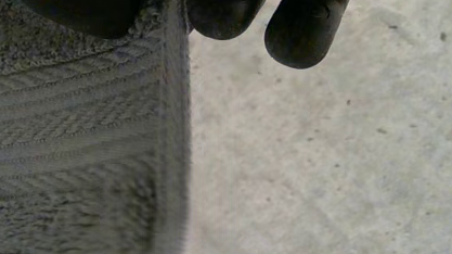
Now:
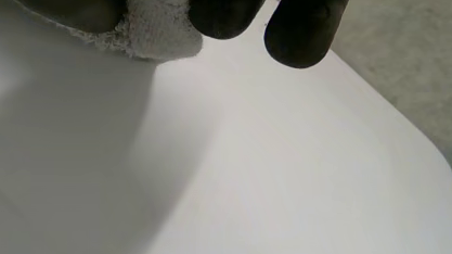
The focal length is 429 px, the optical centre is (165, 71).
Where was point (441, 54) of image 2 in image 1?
out of view
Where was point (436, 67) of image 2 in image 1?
out of view
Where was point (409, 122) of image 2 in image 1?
out of view
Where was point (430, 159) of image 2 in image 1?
out of view
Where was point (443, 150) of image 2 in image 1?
out of view
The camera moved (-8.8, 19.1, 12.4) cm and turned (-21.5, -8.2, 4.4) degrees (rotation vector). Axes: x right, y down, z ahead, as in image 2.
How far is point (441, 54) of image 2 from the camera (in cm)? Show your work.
Match in image 1: out of view, so can't triangulate
Depth ~ 57.1 cm
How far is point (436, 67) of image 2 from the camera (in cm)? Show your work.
Match in image 1: out of view, so can't triangulate
Depth ~ 57.8 cm
